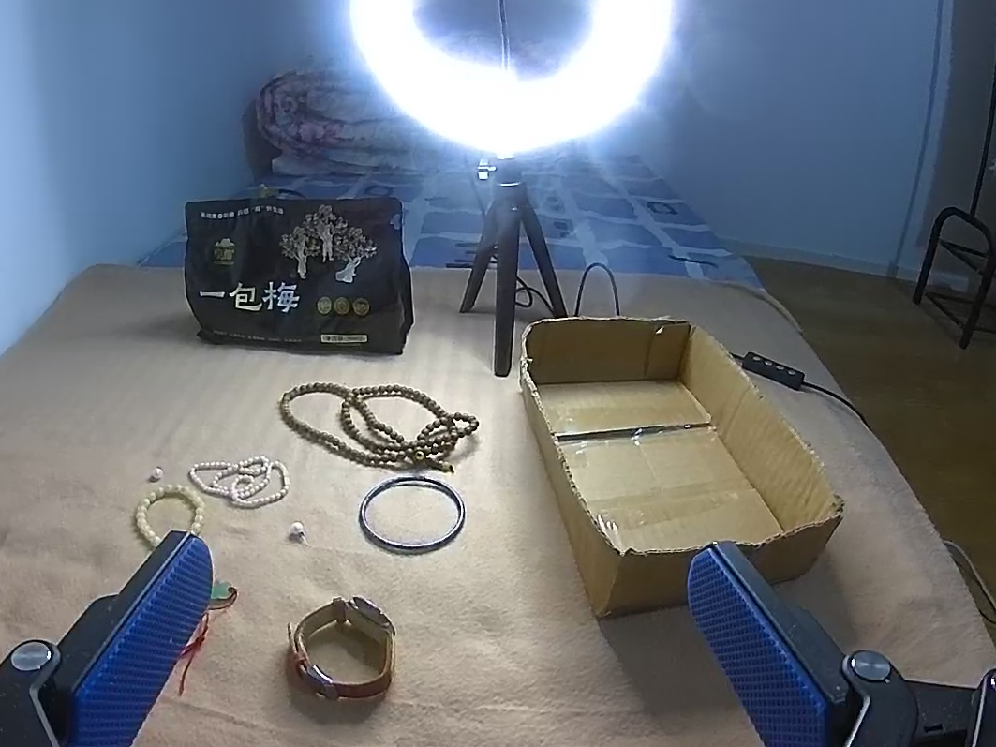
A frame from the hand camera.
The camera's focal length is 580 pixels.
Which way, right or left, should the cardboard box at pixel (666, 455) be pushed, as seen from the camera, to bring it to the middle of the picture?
left

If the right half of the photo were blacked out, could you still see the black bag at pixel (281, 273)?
yes

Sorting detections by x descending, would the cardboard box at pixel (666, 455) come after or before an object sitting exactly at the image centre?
before

